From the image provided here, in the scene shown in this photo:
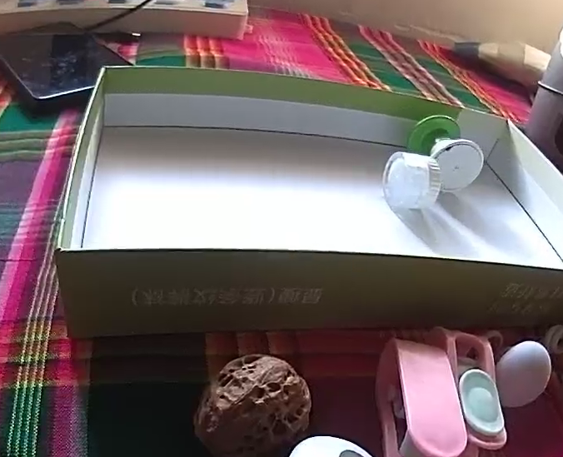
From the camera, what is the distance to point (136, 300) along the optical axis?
14.7 cm

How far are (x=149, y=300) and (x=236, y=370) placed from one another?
0.037 metres

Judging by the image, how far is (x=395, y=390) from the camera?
0.146 metres

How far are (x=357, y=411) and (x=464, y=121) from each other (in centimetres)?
21.4

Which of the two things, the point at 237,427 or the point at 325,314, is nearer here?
the point at 237,427

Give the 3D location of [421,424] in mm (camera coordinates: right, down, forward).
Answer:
(37, 51, 125)

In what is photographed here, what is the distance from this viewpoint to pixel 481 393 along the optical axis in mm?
139

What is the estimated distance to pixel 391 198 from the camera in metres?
0.245

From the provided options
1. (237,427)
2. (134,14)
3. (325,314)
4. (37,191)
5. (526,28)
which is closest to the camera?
(237,427)

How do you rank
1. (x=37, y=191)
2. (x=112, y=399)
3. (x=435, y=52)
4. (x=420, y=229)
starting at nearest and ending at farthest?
(x=112, y=399) → (x=37, y=191) → (x=420, y=229) → (x=435, y=52)

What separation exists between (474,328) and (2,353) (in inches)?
6.82

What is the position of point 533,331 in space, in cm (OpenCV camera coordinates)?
(10.8, 4.0, 19.8)

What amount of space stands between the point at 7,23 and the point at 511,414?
462mm

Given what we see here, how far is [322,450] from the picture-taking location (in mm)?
113

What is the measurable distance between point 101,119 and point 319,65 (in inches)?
8.54

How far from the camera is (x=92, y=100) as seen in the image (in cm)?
20.9

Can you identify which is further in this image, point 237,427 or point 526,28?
point 526,28

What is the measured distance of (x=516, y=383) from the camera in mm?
154

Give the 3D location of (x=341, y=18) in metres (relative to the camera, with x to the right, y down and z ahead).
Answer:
(0.065, -0.265, 0.599)

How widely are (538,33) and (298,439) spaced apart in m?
0.696

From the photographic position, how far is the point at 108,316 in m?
0.149

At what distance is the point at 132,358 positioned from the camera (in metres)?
0.151

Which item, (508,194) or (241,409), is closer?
(241,409)
